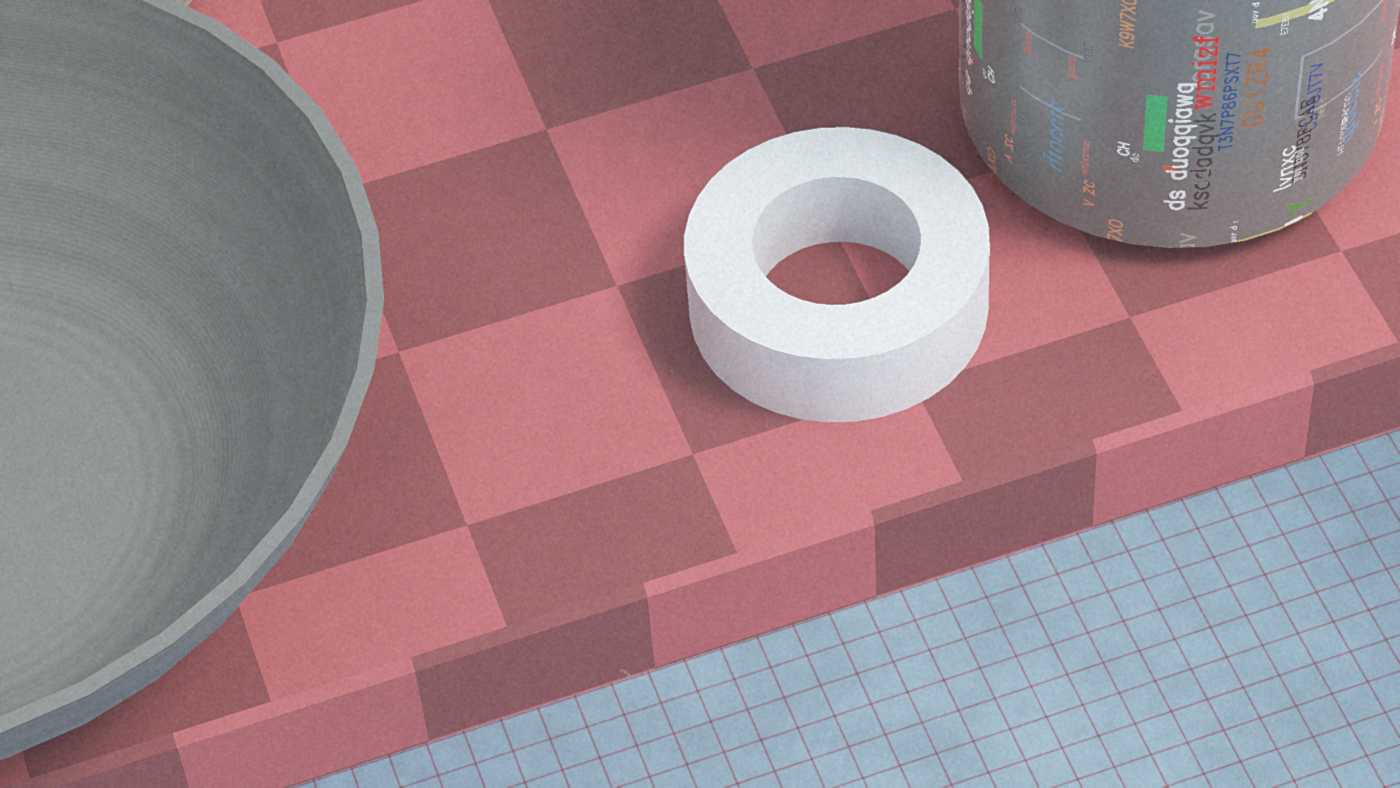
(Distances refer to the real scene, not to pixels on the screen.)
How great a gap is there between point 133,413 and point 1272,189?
0.220m

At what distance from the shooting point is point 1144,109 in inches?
26.32

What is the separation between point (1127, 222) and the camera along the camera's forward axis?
694mm

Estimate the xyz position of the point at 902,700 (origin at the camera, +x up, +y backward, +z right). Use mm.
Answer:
(-150, -1772, 99)

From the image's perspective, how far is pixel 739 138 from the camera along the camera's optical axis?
2.392 ft

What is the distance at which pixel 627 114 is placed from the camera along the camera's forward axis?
2.410 feet

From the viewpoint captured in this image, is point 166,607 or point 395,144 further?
point 395,144

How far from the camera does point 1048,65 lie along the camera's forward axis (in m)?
0.672

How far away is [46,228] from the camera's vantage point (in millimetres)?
704

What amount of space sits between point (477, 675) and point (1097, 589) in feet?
3.838

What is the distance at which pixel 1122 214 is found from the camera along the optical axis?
2.273 feet

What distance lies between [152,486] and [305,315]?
1.75 inches

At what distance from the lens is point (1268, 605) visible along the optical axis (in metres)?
1.796

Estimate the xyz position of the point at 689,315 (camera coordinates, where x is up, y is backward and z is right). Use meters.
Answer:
(0.015, -0.701, -0.002)

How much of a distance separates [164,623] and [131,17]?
0.120 meters

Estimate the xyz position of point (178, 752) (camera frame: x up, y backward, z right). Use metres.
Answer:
(-0.064, -0.649, -0.093)

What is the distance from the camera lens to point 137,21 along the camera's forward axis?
0.687m

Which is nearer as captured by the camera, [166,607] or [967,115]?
[166,607]

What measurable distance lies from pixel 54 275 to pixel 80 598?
74mm

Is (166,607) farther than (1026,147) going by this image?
No

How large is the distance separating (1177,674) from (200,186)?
1.146m
